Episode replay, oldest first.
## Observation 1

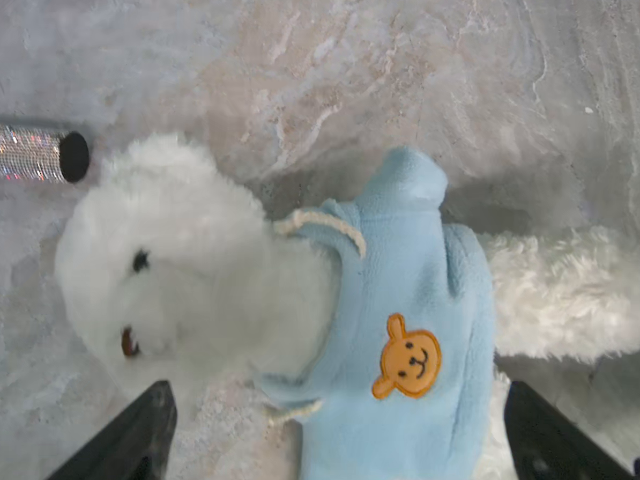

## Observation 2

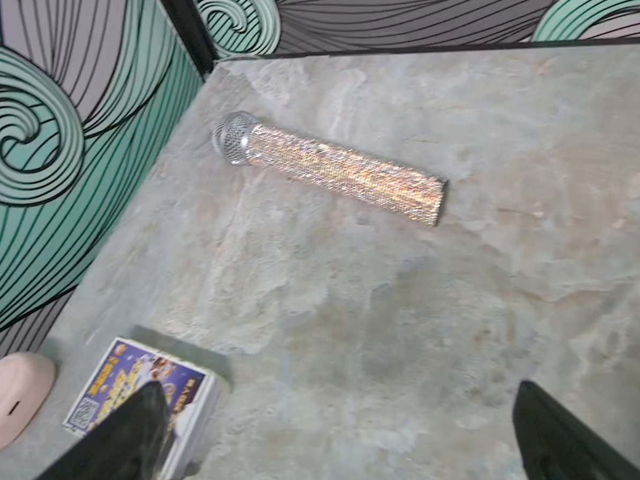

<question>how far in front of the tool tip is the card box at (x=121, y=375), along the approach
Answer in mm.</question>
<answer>110 mm</answer>
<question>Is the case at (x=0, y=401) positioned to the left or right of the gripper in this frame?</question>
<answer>Left</answer>
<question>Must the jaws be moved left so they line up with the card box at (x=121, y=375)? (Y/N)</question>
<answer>Y</answer>
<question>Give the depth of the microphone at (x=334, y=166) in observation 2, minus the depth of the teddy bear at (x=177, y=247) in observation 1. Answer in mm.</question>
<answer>125 mm</answer>
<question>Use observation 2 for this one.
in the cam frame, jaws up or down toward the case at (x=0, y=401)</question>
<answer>Down</answer>
